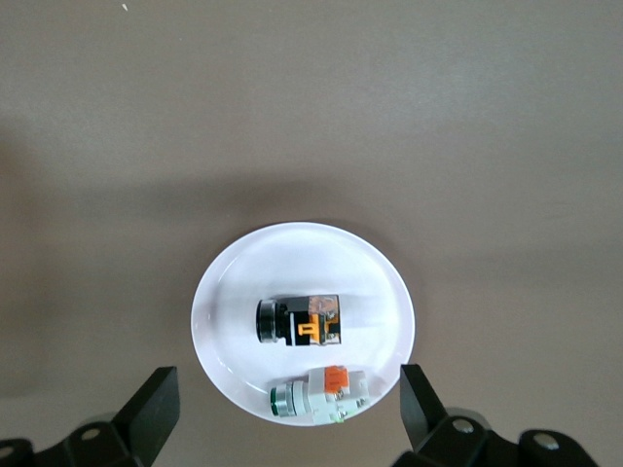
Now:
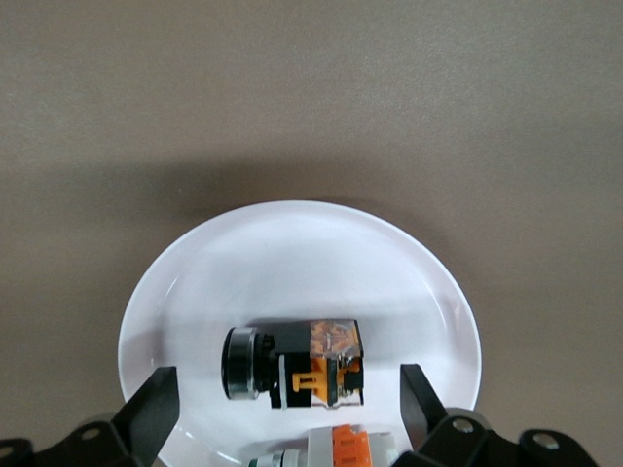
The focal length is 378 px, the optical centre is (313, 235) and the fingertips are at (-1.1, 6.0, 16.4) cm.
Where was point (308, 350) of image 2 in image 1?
[307, 310]
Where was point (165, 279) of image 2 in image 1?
[220, 270]
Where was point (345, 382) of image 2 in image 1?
[329, 330]
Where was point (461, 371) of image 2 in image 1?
[403, 327]
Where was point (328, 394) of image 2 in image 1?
[319, 337]
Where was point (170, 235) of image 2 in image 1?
[221, 243]
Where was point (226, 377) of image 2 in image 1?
[259, 328]
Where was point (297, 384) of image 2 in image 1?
[301, 331]
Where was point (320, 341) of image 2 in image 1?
[315, 306]
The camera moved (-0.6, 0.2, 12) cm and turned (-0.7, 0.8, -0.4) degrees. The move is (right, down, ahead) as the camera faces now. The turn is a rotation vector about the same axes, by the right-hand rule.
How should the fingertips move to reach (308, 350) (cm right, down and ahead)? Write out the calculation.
Same point in image 1: (307, 310)
Lens distortion: small
Without the rotation = (307, 310) rotated by (0.7, -0.8, 0.4) degrees = (301, 305)
Shift in y = 305 - 350 = -45 px
Pixels from centre = 305 - 235 = 70 px
Depth = (focal length * move down - pixels from centre * move ahead) / shift = (378 * 0.2 - 70 * 12) / (-45) = (75.6 - 840) / (-45) = -764.4 / (-45) = 17.0 cm
Right of the camera = (x - centre x) * depth / focal length = (308 - 313) * 17.0 / 378 = -0.2 cm
Down from the camera = (y - centre y) * depth / focal length = (350 - 235) * 17.0 / 378 = 5.2 cm
From the fingertips = (right, down, depth) - fingertips = (-0.2, 5.2, 17.0) - (-1.1, 6.0, 16.4) = (0.9, -0.8, 0.6) cm
Between the fingers? maybe
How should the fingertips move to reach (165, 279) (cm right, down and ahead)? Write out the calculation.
Same point in image 1: (220, 270)
Lens distortion: small
Without the rotation = (220, 270) rotated by (0.7, -0.8, 0.4) degrees = (214, 265)
Shift in x = 214 - 165 = 49 px
Pixels from centre = 214 - 313 = -99 px
Depth = (focal length * move right - pixels from centre * move ahead) / shift = (378 * (-0.6) - (-99) * 12) / 49 = (-226.8 - (-1188)) / 49 = 961.2 / 49 = 19.6 cm
Right of the camera = (x - centre x) * depth / focal length = (165 - 313) * 19.6 / 378 = -7.7 cm
Down from the camera = (y - centre y) * depth / focal length = (279 - 235) * 19.6 / 378 = 2.3 cm
From the fingertips = (right, down, depth) - fingertips = (-7.7, 2.3, 19.6) - (-1.1, 6.0, 16.4) = (-6.6, -3.7, 3.2) cm
Between the fingers? no
